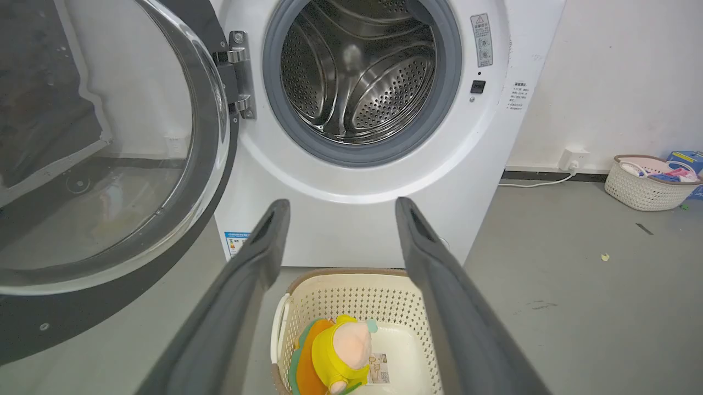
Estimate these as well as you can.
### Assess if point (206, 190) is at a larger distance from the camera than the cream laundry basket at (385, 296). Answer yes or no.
no

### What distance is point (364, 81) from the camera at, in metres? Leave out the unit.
0.796

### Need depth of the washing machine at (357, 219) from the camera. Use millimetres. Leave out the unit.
595

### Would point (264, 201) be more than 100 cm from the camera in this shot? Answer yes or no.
no

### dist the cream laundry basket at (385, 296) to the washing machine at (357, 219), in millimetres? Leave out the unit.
172

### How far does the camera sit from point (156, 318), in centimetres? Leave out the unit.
58.0

